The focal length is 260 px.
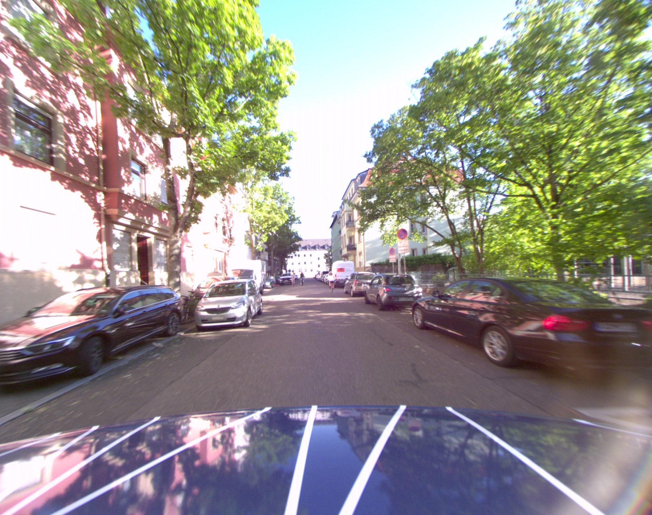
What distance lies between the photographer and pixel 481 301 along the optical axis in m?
5.01

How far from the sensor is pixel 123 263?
1092 cm

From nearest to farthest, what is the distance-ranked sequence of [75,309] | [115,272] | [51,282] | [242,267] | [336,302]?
[75,309] < [51,282] < [115,272] < [336,302] < [242,267]

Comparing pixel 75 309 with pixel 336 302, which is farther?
pixel 336 302

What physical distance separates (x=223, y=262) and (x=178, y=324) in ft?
58.6

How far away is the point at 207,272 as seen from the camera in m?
20.5

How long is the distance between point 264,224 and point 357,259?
668 inches

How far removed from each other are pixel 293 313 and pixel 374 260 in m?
22.3

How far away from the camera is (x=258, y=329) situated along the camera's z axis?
7981 mm

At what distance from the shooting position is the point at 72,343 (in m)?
4.00

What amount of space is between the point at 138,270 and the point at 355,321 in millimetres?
11127

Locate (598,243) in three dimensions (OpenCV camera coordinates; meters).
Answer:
(6.88, -0.34, 6.98)

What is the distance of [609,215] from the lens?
21.6 feet

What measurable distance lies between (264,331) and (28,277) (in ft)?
21.7

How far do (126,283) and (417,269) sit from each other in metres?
25.5

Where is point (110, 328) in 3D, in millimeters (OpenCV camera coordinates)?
(-4172, 1379, 4806)

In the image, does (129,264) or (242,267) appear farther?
(242,267)

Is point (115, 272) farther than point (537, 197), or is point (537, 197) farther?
point (537, 197)

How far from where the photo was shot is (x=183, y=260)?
1609 centimetres

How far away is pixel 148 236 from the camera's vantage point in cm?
1257

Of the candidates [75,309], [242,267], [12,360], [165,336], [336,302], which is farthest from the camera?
[242,267]

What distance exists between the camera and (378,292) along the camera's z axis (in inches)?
397

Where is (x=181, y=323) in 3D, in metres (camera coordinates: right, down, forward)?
(-4.40, 1.99, 7.63)
